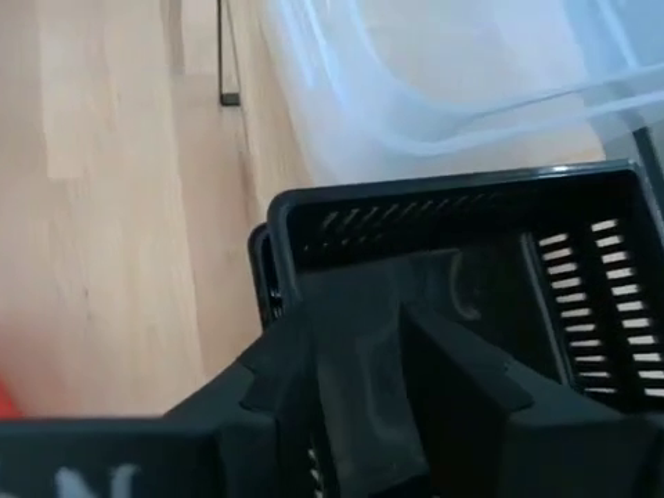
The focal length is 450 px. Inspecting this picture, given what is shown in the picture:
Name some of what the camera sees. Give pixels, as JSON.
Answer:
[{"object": "black basket", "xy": [595, 296]}]

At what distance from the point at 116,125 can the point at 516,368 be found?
1.185 ft

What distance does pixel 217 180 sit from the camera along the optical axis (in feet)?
1.177

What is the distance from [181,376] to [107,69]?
25.2 cm

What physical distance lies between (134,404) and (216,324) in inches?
3.07

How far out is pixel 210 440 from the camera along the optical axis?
0.034m

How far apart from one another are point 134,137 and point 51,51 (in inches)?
3.83

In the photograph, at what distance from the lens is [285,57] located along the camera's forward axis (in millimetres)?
223

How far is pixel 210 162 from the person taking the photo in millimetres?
361

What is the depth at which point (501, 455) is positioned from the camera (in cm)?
6.1

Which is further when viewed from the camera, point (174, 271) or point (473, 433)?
point (174, 271)

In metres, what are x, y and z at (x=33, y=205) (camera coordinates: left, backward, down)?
(0.220, -0.321, -0.032)

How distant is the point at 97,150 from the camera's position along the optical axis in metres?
0.341

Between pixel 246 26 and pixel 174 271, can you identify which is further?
pixel 246 26

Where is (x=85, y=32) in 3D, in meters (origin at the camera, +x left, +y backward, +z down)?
(0.203, -0.360, -0.178)

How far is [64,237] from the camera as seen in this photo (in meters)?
0.322

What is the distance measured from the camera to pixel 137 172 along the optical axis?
1.131 feet
